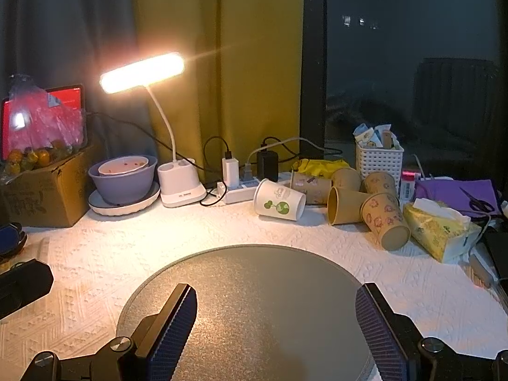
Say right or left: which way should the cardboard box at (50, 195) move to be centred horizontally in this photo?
Right.
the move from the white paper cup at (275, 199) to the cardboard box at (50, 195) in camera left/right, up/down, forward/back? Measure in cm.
45.7 centimeters left / 1.1 centimeters up / 7.2 centimeters back.
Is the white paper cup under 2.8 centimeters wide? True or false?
False.
